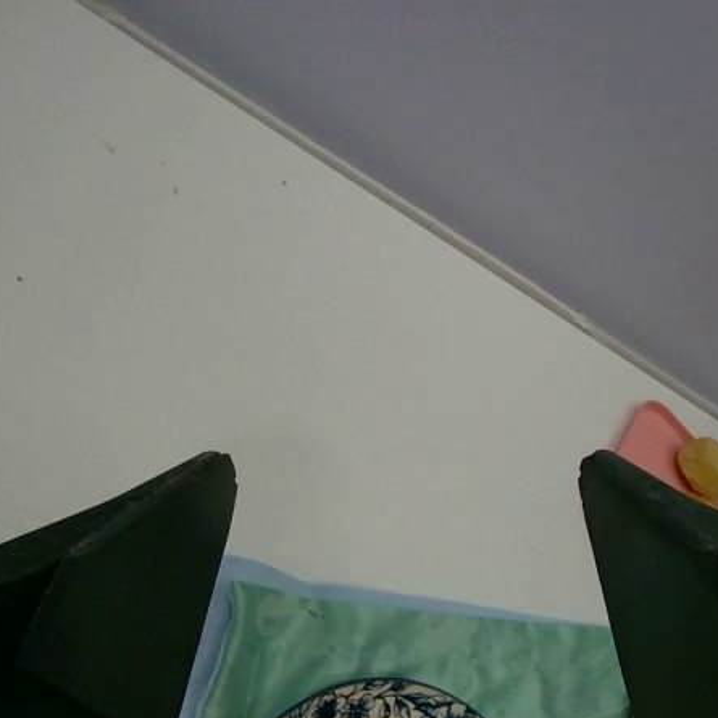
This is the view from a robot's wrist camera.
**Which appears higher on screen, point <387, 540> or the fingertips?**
The fingertips are higher in the frame.

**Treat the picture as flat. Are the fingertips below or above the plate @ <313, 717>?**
The fingertips appear above the plate @ <313, 717> in the picture.

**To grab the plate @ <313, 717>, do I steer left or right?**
Left, that's it.

